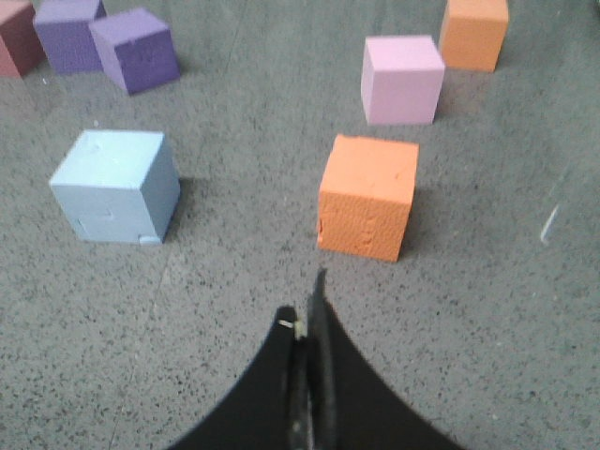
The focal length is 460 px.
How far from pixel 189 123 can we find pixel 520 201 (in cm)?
30.2

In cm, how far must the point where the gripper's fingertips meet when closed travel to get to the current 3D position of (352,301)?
19.5

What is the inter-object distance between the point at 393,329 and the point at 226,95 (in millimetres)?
303

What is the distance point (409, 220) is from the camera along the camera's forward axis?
356 millimetres

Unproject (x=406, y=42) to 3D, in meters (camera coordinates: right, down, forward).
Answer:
(0.102, -0.160, 0.434)

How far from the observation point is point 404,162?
313 mm

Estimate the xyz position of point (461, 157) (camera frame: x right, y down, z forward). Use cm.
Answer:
(14.5, -5.0, 40.8)

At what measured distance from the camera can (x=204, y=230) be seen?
352 millimetres

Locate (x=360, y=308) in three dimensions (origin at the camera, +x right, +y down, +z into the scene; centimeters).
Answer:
(4.2, 6.2, 30.3)

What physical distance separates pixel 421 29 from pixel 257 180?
339mm

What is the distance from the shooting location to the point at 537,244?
339mm

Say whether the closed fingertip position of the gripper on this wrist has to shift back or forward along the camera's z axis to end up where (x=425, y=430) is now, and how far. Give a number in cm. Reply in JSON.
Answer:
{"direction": "back", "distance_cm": 5.2}

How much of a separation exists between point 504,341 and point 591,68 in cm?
38.0

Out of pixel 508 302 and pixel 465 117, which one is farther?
pixel 465 117

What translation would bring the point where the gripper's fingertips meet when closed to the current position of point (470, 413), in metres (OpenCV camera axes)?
(0.093, 0.078, 0.141)

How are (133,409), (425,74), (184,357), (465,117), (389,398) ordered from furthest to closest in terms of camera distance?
1. (465,117)
2. (425,74)
3. (184,357)
4. (133,409)
5. (389,398)

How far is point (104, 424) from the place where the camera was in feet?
0.838

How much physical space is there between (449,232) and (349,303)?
101 mm

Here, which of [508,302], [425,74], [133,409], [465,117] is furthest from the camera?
[465,117]

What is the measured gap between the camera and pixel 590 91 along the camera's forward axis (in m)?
0.478

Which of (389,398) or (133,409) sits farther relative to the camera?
(133,409)

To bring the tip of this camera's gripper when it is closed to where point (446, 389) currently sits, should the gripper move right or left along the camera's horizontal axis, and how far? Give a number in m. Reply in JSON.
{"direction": "right", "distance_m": 0.083}

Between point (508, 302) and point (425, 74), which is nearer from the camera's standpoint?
point (508, 302)

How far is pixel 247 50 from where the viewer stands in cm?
54.7

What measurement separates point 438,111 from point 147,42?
0.293m

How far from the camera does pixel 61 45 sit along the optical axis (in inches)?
19.19

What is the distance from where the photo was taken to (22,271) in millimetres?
328
